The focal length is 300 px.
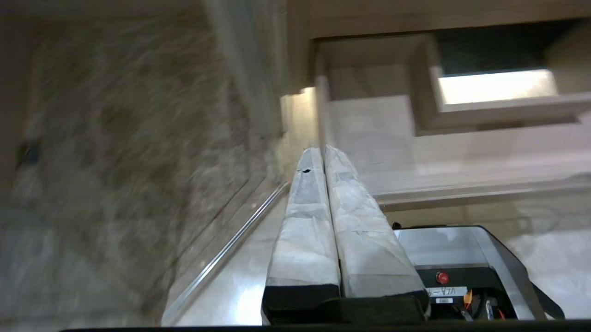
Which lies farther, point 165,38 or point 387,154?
point 165,38

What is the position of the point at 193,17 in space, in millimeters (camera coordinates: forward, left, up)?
(1165, 380, 595)

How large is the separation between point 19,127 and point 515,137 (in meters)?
1.57

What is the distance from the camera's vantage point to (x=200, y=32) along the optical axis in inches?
45.22

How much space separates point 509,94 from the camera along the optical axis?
81.6 cm

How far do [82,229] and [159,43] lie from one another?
0.72 meters

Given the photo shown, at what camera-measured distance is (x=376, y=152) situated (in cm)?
76.0

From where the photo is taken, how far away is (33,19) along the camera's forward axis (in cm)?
115.5

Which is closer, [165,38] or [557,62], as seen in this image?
[557,62]

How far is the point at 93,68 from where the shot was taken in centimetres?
112.7

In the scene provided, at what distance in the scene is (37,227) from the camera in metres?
0.98

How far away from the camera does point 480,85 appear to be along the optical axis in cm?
82.8

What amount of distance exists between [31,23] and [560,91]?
69.58 inches

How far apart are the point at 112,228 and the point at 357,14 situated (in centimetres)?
93.5

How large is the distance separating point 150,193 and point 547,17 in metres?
1.14

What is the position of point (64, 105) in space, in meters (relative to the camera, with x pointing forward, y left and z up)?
(1.089, 0.820, 0.236)

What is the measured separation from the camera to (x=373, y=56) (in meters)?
0.77

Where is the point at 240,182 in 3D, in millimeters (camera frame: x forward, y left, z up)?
(998, 170, -38)

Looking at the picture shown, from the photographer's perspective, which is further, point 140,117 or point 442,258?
point 140,117

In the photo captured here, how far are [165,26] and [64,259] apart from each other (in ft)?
2.93

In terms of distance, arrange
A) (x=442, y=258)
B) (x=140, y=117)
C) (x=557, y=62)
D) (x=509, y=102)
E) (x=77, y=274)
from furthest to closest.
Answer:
(x=140, y=117), (x=77, y=274), (x=557, y=62), (x=442, y=258), (x=509, y=102)

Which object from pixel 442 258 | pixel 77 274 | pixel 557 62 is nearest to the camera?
pixel 442 258

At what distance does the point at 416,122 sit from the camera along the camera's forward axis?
0.78 m
